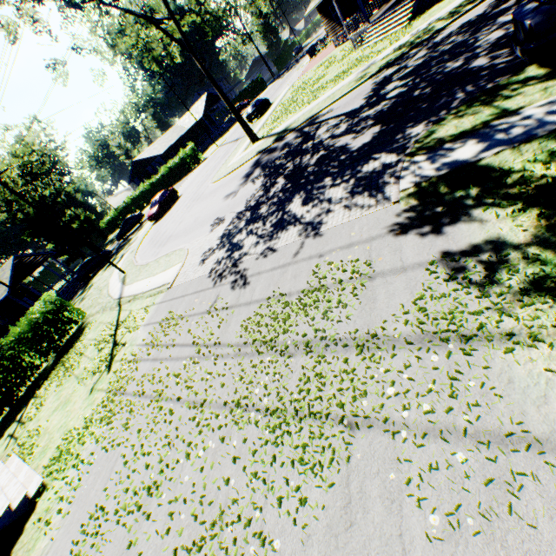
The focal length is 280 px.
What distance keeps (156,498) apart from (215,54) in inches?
3490

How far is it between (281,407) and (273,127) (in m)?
23.7

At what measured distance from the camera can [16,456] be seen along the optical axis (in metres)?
10.2

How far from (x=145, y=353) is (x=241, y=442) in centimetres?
624

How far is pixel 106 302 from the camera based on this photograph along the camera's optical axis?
18234 mm

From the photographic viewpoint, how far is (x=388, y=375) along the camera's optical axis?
13.1ft

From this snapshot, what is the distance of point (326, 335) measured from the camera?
514 centimetres

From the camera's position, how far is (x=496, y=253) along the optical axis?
4199 mm

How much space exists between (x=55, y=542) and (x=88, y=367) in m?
7.32

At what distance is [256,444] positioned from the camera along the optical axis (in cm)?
458

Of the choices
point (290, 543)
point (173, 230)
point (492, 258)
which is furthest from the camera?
point (173, 230)

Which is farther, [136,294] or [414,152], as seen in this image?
[136,294]

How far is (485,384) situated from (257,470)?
11.1 ft

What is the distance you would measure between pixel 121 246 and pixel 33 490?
3187 cm

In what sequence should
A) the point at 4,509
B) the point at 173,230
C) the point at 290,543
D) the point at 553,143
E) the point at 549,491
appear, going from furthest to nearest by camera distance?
the point at 173,230 > the point at 4,509 > the point at 553,143 > the point at 290,543 > the point at 549,491

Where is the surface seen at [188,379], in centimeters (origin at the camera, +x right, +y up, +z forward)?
(-223, -253, 695)

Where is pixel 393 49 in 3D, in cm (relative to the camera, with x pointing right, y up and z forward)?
(647, 1287, 1562)

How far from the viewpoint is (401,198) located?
20.8 feet

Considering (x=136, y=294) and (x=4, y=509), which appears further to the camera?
(x=136, y=294)

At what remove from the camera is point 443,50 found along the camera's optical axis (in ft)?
36.0

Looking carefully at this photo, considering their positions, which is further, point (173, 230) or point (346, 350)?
point (173, 230)

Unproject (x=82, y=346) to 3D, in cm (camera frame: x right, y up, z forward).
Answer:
(-1079, -375, 1530)

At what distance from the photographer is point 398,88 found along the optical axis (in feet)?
37.1
